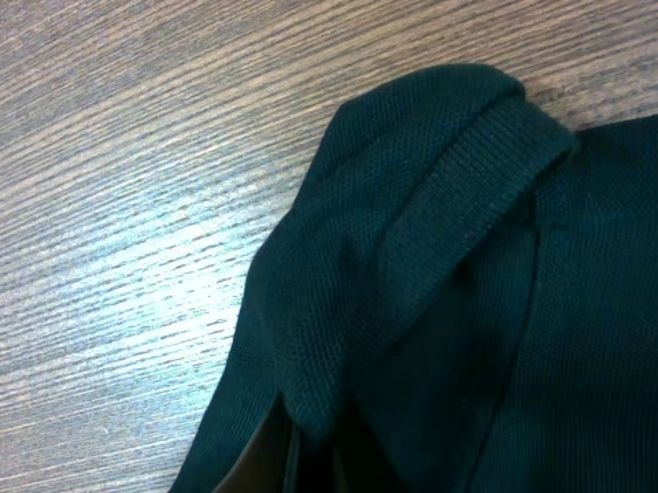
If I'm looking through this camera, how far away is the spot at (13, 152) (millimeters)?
Around 147 millimeters.
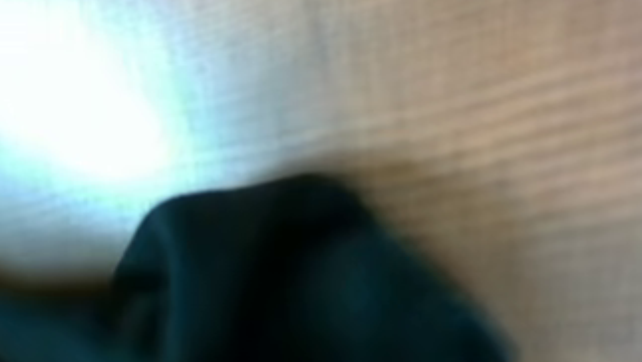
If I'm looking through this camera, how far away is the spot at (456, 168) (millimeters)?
Around 135 millimeters.
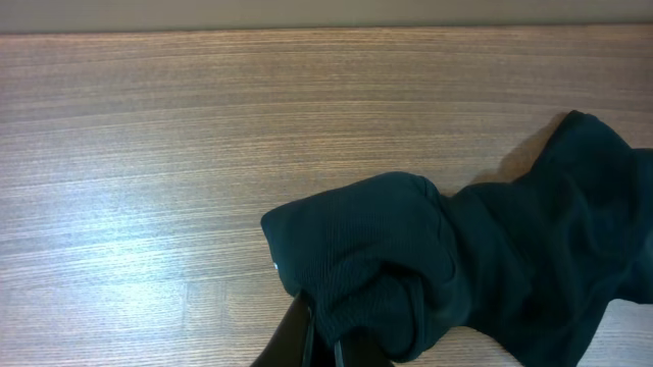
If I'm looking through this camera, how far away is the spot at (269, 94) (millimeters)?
Around 370 millimeters.
